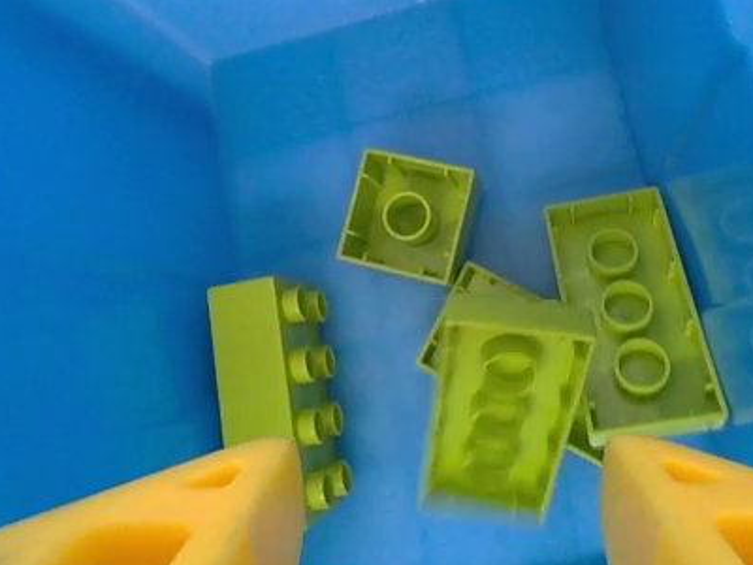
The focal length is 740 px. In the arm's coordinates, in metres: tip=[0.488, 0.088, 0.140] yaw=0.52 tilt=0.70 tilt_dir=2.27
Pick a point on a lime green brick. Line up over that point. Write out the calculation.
Lime green brick: pixel (277, 364)
Where the gripper would land: (499, 427)
Gap right in the image ≈ -0.058 m
Gap up in the image ≈ 0.015 m
Image right, in the arm's axes = (cos(yaw), sin(yaw)) = (cos(0.52), sin(0.52)) = (0.868, 0.497)
Image up, in the arm's axes = (-sin(yaw), cos(yaw)) = (-0.497, 0.868)
Move = gap right · image right + gap up · image up = -0.058 · (0.868, 0.497) + 0.015 · (-0.497, 0.868) = (-0.058, -0.016) m
Goal = tip + move = (0.488, 0.088) + (-0.058, -0.016) = (0.430, 0.072) m
Length of the move = √((-0.058)² + (-0.016)²) = 0.060 m
Lined up already (within 0.02 m)? 0.060 ≥ 0.02, so no
